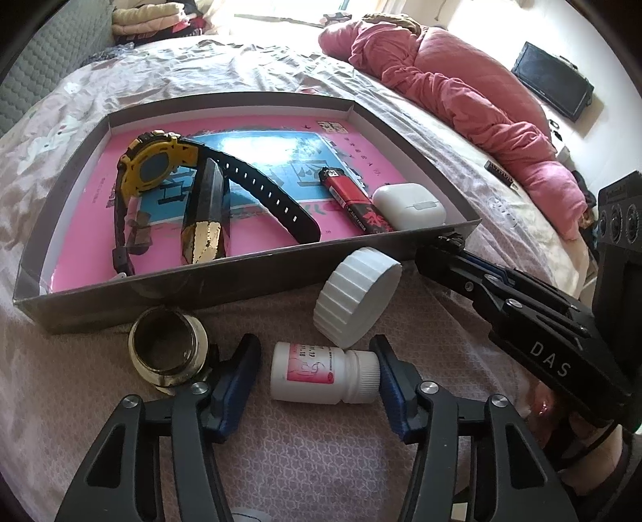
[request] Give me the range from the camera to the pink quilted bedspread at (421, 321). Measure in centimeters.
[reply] 14.3 centimetres
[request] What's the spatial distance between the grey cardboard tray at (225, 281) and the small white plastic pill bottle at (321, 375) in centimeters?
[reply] 5.5 centimetres
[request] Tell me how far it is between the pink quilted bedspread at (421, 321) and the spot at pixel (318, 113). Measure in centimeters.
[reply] 26.5 centimetres
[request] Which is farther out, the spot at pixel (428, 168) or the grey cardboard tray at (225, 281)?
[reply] the spot at pixel (428, 168)
